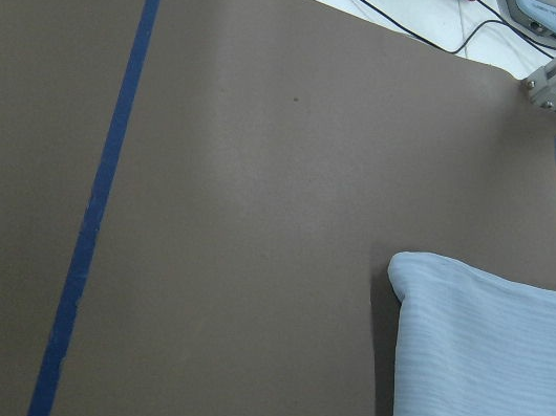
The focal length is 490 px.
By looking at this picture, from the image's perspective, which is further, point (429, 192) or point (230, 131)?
point (429, 192)

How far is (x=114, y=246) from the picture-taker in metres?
0.28

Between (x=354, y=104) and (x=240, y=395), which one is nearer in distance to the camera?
(x=240, y=395)

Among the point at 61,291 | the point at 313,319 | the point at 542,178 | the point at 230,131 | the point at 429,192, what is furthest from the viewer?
the point at 542,178

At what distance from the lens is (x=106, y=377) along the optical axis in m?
0.25

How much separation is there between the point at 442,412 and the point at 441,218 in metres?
0.15

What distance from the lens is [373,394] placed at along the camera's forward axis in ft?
0.99

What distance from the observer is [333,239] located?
0.34 metres

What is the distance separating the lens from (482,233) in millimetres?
398

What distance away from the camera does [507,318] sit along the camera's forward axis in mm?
367

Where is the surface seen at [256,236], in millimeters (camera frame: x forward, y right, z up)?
(317, -14, -18)

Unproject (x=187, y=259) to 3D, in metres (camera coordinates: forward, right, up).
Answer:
(0.293, -0.055, -0.031)

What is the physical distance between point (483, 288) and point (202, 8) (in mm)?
303

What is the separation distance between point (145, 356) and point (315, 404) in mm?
103

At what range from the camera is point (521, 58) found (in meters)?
0.72

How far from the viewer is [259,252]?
1.029 ft

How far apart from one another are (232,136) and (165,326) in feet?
0.46

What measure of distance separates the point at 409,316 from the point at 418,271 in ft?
0.11

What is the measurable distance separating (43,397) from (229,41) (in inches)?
10.81

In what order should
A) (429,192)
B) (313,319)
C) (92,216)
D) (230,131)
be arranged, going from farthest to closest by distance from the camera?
1. (429,192)
2. (230,131)
3. (313,319)
4. (92,216)

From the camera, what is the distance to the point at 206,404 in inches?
10.34

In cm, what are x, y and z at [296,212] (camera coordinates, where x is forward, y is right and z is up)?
(33.7, 1.3, -0.3)

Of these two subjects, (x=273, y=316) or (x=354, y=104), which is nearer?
(x=273, y=316)
